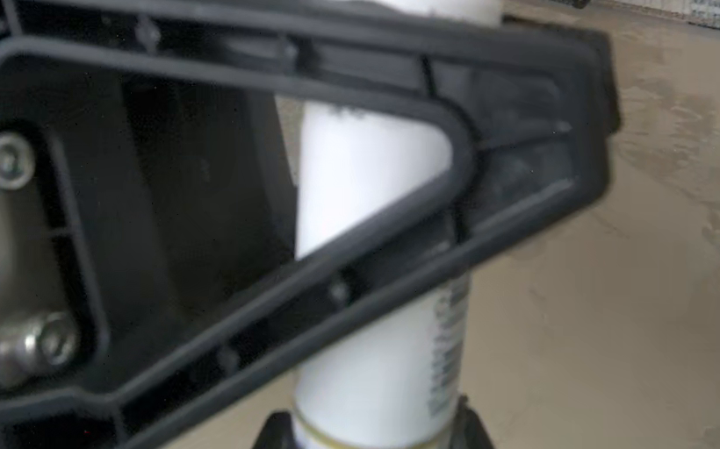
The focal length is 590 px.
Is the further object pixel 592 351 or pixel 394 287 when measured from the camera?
pixel 592 351

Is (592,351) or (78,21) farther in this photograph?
(592,351)

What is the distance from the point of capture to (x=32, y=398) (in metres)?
0.074

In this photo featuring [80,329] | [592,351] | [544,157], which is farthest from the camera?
[592,351]

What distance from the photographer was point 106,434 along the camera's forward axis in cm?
7.8

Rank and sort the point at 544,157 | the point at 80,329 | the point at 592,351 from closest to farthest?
the point at 544,157, the point at 80,329, the point at 592,351

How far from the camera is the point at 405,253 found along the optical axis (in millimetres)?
66

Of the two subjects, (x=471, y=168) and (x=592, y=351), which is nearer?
(x=471, y=168)

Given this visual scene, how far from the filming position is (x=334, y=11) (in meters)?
0.058

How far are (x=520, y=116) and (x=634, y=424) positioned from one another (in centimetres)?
36.5

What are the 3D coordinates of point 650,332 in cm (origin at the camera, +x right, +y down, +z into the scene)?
(18.8, 6.2, 39.9)

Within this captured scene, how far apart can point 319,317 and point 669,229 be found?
1.429ft

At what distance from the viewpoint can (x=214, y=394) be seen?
2.85 inches

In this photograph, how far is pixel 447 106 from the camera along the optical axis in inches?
2.32

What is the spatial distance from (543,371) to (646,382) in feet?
0.200

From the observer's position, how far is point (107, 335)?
0.078 metres

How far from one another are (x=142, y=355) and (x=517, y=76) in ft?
0.179

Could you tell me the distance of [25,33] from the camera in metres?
0.063

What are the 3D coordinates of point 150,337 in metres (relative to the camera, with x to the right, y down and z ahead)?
(-0.027, 0.013, 0.080)

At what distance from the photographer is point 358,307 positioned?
0.068 meters

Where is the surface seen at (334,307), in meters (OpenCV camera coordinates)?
(-0.003, 0.008, 0.069)

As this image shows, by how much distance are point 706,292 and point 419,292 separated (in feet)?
1.331

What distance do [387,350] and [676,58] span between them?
1.877ft
